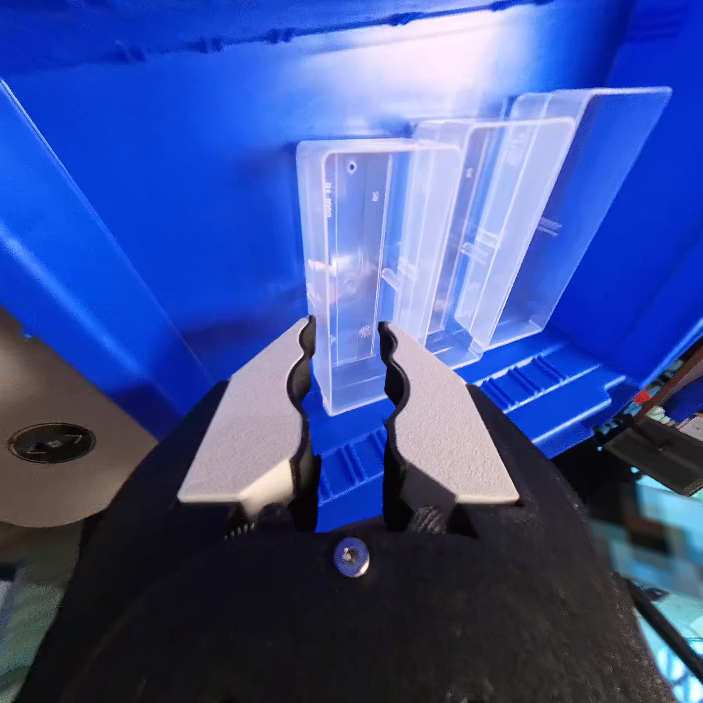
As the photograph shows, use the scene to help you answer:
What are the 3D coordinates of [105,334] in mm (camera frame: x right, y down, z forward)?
(-80, -6, 97)

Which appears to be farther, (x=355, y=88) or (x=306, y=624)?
(x=355, y=88)

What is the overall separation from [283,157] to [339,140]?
0.98 inches

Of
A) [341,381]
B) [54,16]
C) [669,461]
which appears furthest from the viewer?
[669,461]

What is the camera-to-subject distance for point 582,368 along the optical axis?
0.221 m

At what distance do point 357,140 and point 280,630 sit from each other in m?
0.158

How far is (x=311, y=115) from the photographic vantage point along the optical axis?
0.121 m

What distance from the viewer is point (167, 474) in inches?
2.62

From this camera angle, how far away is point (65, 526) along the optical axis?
155.0cm

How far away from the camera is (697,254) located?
6.35 inches

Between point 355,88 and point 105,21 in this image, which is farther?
point 355,88

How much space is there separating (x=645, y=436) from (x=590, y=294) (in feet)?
5.014

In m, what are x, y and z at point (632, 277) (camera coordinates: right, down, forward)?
(0.179, -0.047, 0.191)

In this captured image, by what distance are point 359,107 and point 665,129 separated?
0.159m

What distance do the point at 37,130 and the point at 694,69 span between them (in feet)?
0.874

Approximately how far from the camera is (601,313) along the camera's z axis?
8.45 inches

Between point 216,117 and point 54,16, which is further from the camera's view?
point 216,117

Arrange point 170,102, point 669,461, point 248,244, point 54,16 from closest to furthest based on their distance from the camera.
1. point 54,16
2. point 170,102
3. point 248,244
4. point 669,461

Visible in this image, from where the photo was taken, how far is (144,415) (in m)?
0.120

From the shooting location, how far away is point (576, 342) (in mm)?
238

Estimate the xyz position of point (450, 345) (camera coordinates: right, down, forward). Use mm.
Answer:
(73, -5, 221)

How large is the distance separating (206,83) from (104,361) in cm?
10.1

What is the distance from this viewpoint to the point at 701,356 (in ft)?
4.309
